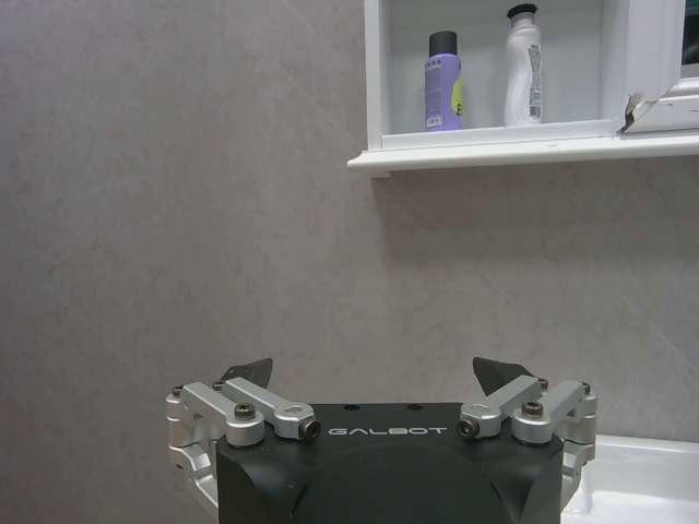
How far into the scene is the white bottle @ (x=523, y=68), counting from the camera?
about 17.0 inches
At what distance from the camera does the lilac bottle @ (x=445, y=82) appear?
about 17.6 inches
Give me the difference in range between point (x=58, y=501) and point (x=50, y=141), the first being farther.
about 4.1 inches
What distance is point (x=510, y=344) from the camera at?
about 23.8 inches
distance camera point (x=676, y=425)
about 22.3 inches
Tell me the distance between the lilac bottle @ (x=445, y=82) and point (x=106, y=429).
about 28.7 inches
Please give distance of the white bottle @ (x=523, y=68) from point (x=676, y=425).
about 19.9 inches
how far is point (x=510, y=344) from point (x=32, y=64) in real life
about 32.0 inches
